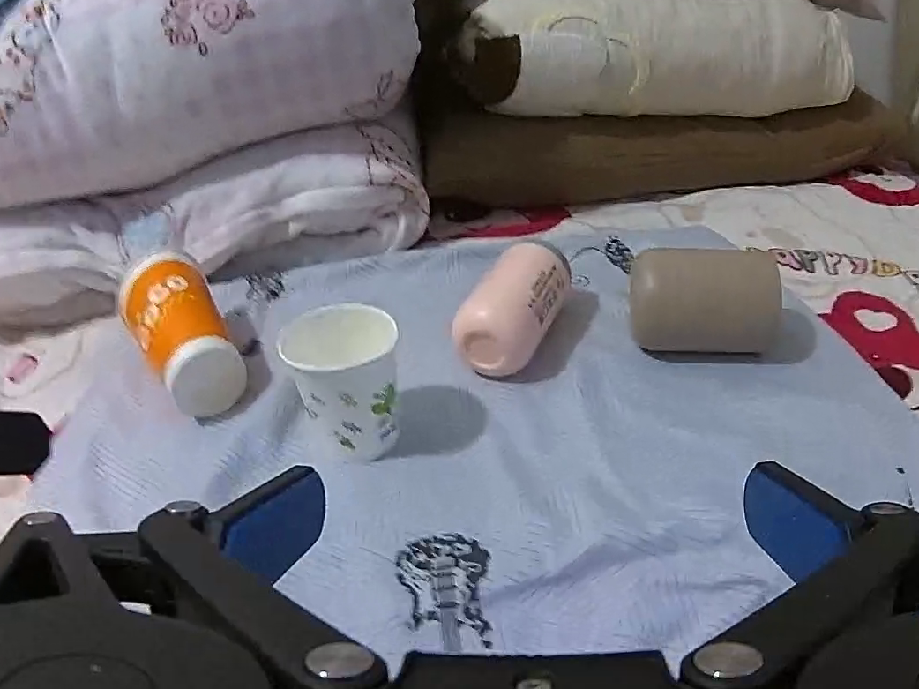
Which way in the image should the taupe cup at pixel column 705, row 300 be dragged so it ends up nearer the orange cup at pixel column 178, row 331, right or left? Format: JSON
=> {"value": "left"}
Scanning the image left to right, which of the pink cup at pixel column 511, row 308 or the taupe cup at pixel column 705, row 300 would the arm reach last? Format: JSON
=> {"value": "the taupe cup"}
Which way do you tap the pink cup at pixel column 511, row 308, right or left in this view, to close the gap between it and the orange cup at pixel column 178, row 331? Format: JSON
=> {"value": "left"}
